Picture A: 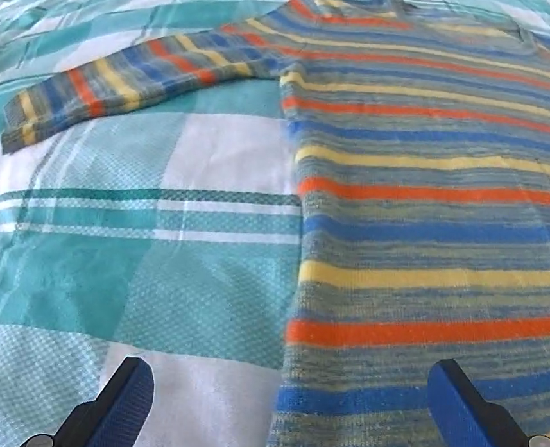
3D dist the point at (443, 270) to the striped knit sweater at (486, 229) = 1.5 inches
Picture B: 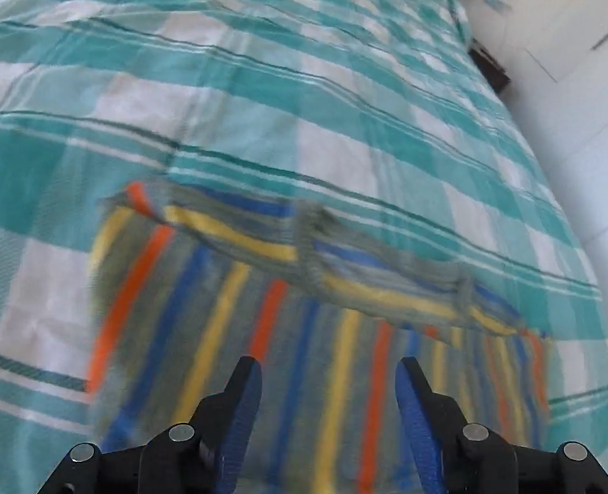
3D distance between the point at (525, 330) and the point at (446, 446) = 12.6 inches
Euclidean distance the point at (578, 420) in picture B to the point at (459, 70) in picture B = 32.0 inches
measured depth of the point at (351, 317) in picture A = 5.8 inches
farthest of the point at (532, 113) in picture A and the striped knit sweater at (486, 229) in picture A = the point at (532, 113) in picture A
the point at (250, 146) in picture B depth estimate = 10.3 inches
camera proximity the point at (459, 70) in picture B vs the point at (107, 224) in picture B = the point at (107, 224) in picture B
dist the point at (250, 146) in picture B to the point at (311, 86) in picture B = 5.4 inches
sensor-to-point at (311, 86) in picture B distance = 13.8 inches
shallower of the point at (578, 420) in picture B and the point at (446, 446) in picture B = the point at (446, 446) in picture B
